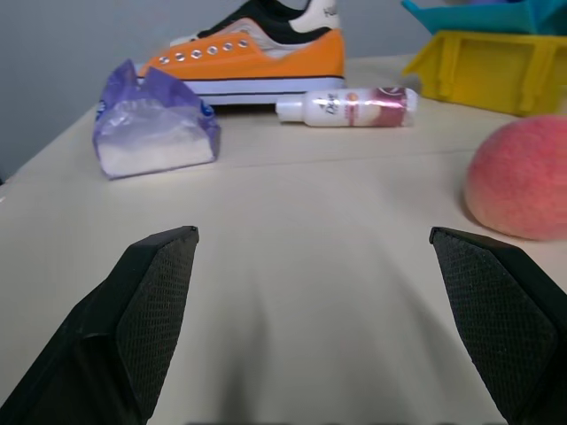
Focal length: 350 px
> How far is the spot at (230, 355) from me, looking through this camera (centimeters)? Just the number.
15.1
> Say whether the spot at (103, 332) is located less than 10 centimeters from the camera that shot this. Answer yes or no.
yes
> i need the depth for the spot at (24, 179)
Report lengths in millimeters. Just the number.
316
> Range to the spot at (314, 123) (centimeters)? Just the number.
36.9
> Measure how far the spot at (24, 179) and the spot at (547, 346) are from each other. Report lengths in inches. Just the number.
15.2
